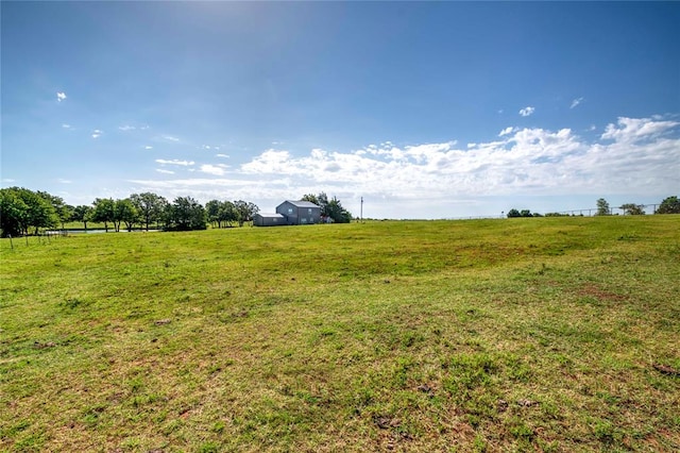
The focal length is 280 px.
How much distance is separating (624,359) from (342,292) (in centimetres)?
772

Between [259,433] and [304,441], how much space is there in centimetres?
71

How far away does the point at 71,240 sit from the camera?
30.3 meters

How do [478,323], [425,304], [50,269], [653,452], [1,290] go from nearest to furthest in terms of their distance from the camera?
1. [653,452]
2. [478,323]
3. [425,304]
4. [1,290]
5. [50,269]

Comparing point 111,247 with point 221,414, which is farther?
point 111,247

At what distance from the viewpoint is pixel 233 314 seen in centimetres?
898

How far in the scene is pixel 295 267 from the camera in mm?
15422

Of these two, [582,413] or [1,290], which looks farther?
[1,290]

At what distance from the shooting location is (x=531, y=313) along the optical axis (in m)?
8.22

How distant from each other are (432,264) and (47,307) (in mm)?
16273

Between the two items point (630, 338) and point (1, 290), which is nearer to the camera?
point (630, 338)

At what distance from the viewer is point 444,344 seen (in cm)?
662

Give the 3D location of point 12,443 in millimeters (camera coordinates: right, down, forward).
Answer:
(-4869, 3228, 4152)

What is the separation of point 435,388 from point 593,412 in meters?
2.40

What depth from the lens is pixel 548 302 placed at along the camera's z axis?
8.97 m

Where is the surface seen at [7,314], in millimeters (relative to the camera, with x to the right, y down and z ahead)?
(-10709, 2827, 9016)

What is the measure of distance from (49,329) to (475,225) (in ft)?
121

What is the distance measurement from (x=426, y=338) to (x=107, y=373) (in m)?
7.07

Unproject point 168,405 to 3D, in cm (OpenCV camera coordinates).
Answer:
(-300, 313, 488)

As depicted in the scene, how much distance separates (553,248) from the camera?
18203mm

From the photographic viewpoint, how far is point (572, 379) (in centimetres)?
526

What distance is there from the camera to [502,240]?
22391mm

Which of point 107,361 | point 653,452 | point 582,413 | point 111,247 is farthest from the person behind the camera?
point 111,247
